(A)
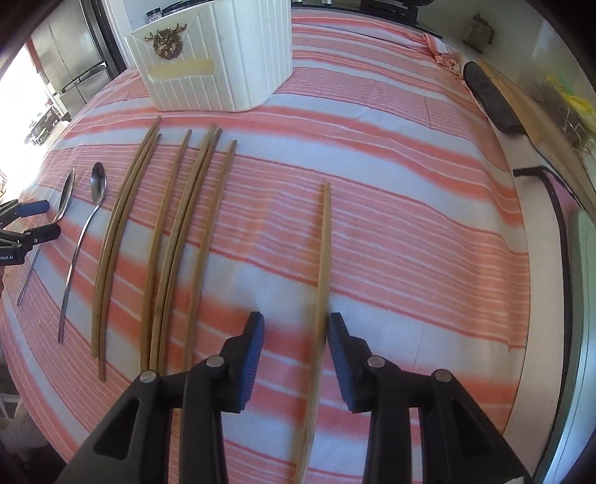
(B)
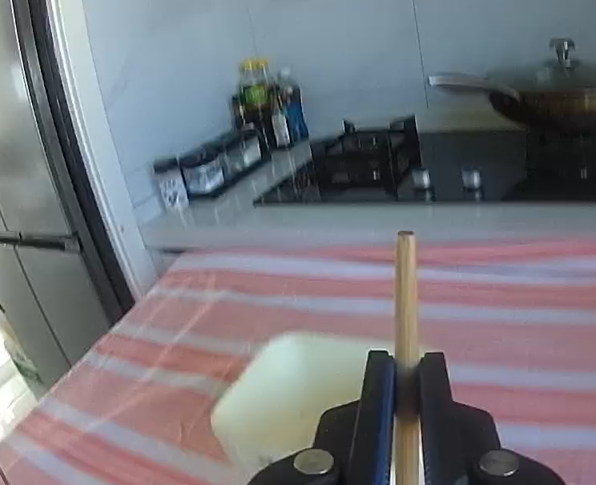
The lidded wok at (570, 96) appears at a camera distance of 67.1 cm.
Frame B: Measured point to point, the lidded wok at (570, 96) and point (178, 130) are 84.3 cm apart.
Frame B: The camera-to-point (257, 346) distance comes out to 64.4 cm.
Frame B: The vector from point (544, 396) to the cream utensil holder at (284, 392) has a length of 25.8 cm.
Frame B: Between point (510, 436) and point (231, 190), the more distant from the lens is point (231, 190).
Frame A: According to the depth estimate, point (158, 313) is 12.5 cm from the camera.
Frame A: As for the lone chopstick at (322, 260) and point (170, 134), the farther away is point (170, 134).
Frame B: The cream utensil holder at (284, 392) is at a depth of 41.7 cm.
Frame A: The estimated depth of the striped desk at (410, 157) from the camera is 16.3 cm.
